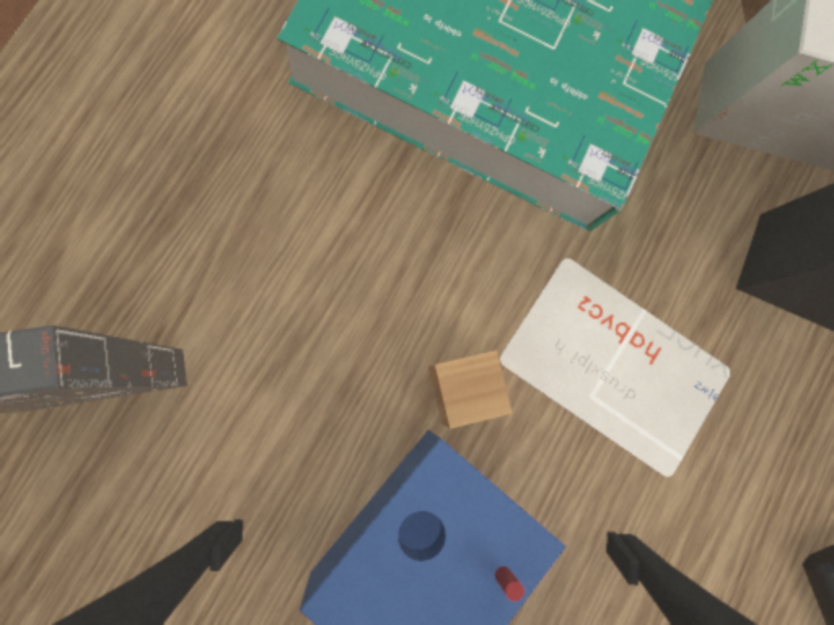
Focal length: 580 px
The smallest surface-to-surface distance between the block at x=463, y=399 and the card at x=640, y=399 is 0.006 m.
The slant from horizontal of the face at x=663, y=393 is 0°.
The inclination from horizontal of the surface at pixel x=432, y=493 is 0°.
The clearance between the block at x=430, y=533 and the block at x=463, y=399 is 0.005 m.
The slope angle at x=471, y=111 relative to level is 0°.
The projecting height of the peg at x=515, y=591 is 0.015 m.
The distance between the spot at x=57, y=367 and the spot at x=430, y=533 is 0.130 m.
